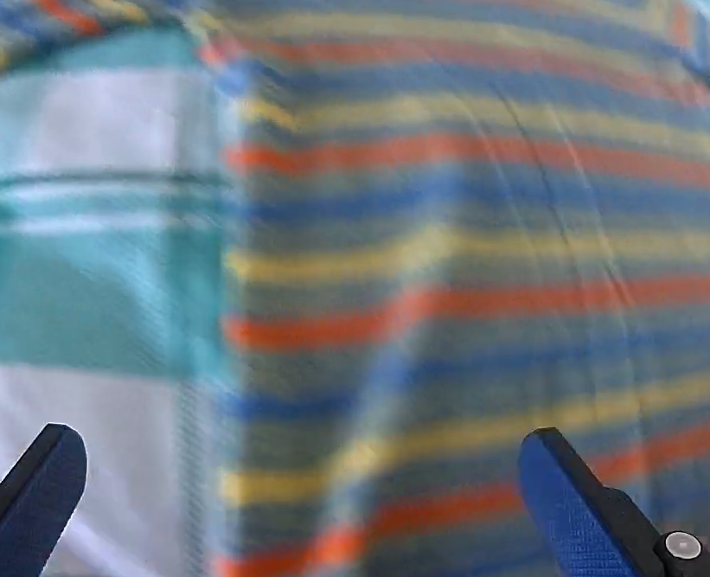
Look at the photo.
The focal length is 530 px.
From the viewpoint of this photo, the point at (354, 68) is 27.1 centimetres away.
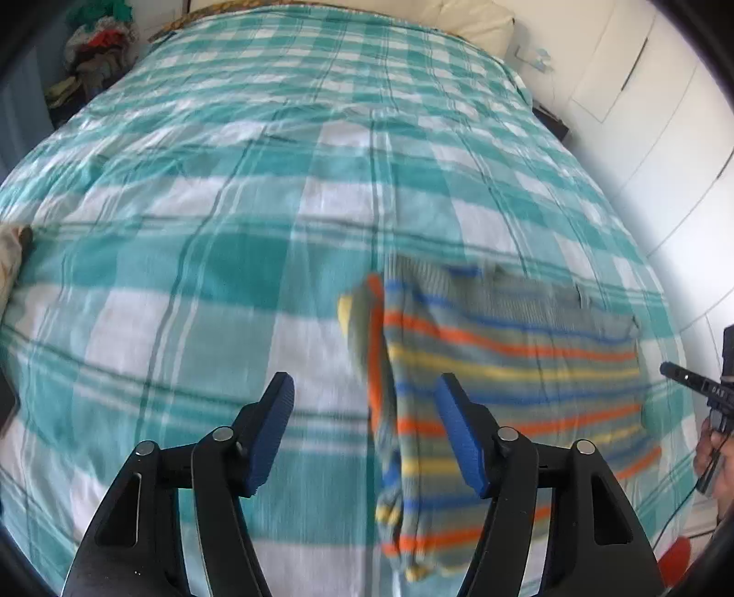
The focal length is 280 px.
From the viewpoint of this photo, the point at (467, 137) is 47.3 centimetres away.
